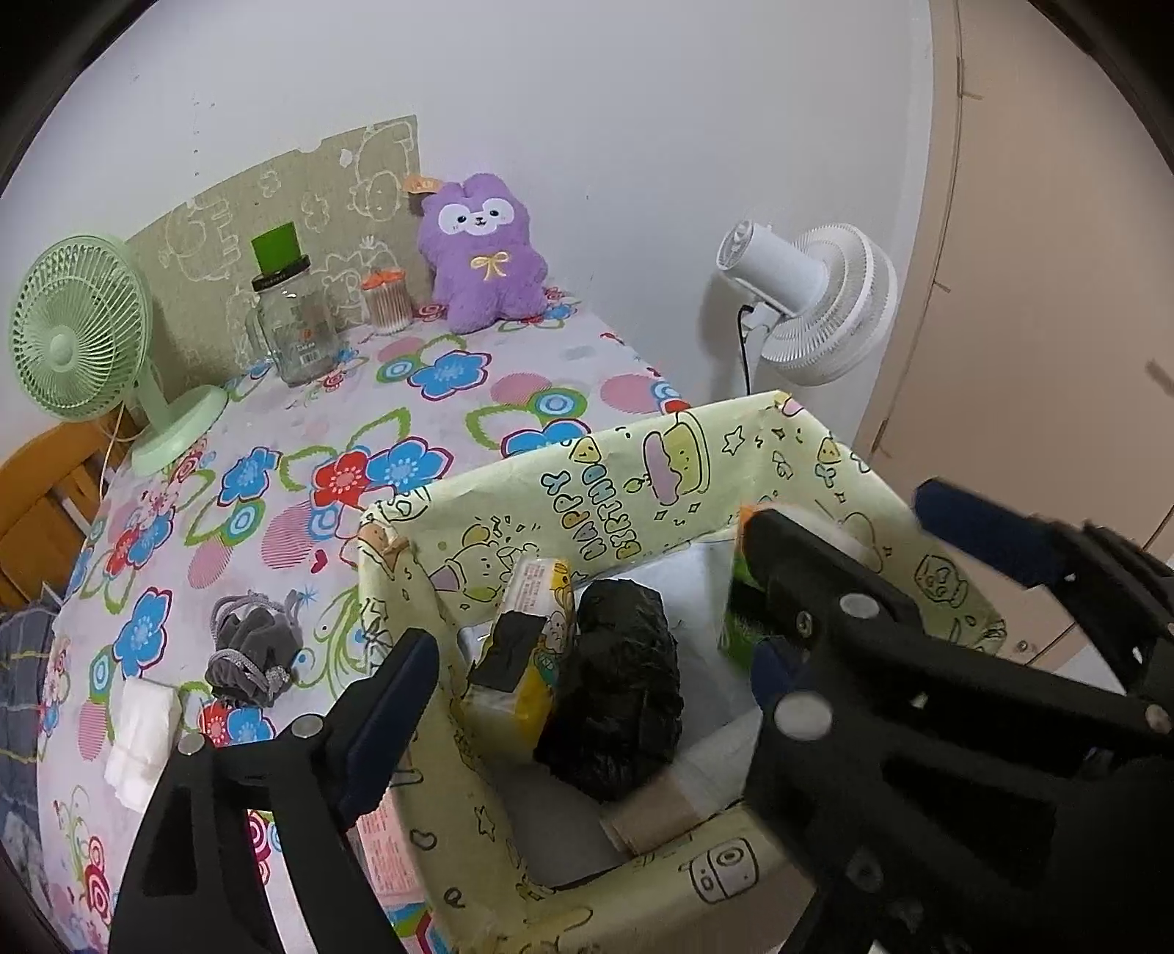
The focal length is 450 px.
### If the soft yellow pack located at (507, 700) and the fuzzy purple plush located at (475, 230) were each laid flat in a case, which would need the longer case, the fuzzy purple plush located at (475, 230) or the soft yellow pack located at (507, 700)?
the fuzzy purple plush

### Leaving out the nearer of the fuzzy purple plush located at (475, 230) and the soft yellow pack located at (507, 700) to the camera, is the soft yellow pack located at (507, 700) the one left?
no

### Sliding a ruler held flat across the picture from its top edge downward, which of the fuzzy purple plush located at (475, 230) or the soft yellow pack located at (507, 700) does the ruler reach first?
the fuzzy purple plush

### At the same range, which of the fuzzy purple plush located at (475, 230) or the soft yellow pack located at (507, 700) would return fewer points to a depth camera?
the soft yellow pack

